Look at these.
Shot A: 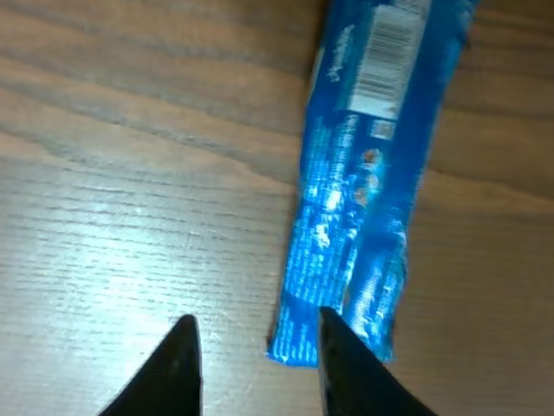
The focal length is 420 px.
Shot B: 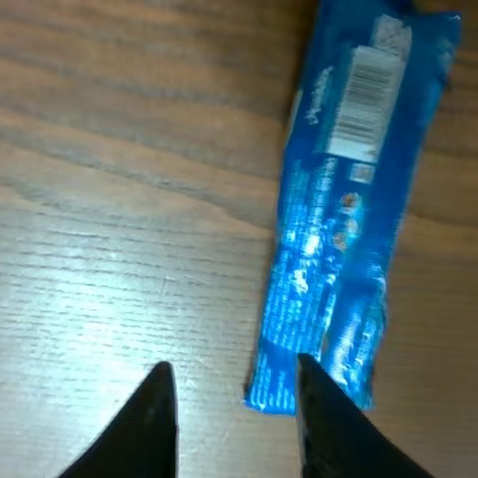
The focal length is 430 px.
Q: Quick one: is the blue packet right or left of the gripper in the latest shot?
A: right
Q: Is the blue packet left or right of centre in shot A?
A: right
